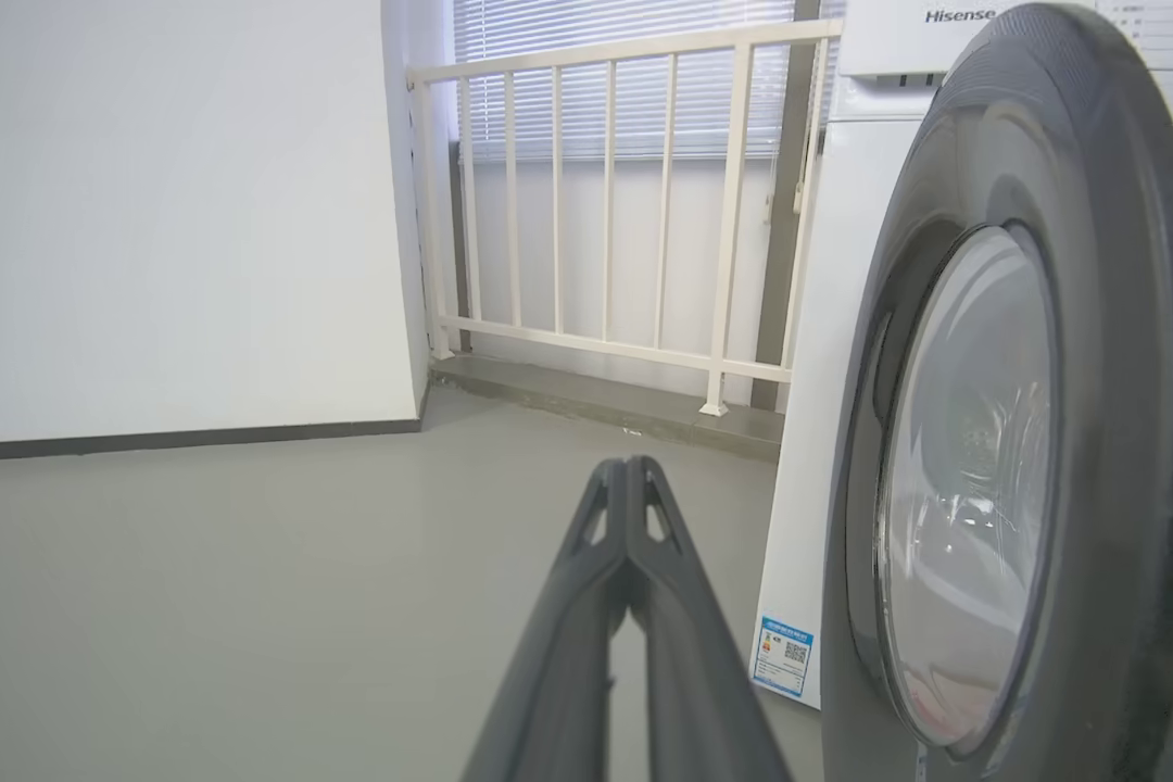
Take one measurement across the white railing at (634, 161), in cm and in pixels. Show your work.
True size: about 78.3 cm
Opposite edges: (623, 42), (653, 361)
Size in the image = sqrt((653 - 623)^2 + (361 - 42)^2) = 320 px
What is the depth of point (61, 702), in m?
0.633
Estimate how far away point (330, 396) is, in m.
1.453
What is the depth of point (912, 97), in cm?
46.1
